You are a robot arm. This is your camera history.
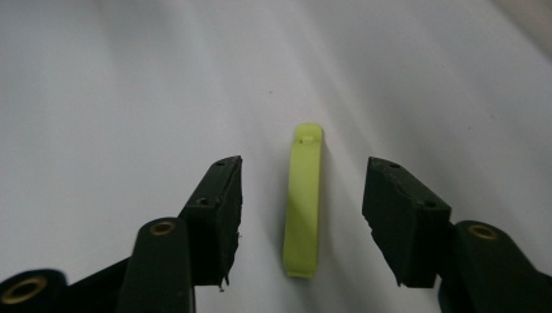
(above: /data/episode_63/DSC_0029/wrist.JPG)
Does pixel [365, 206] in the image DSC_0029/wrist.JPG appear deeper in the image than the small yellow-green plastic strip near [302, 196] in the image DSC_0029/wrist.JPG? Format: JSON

{"answer": false}

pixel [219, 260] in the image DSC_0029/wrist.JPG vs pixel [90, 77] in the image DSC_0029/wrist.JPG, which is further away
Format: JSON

{"answer": "pixel [90, 77] in the image DSC_0029/wrist.JPG"}

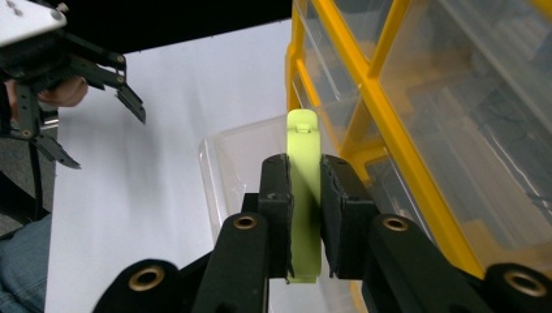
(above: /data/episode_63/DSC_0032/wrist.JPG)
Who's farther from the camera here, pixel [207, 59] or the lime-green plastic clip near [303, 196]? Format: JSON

{"answer": "pixel [207, 59]"}

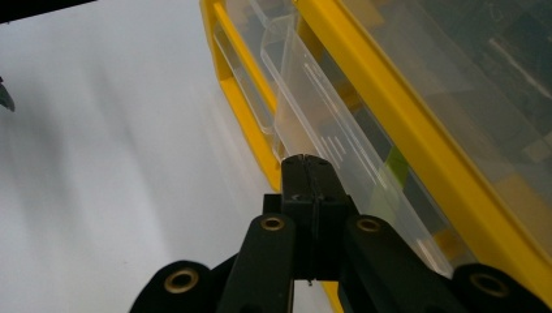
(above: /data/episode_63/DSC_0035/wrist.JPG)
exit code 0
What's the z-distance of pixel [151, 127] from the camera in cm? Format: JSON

{"answer_cm": 31.9}

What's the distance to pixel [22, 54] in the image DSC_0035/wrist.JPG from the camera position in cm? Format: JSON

{"answer_cm": 34.4}

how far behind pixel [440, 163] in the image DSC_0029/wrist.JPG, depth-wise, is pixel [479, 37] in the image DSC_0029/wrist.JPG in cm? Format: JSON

{"answer_cm": 2.0}

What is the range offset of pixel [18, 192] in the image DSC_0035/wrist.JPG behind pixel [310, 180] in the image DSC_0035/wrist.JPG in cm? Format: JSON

{"answer_cm": 18.3}

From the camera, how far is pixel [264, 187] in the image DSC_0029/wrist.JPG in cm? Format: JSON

{"answer_cm": 13.3}

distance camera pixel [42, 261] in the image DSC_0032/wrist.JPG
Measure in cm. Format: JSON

{"answer_cm": 40.5}

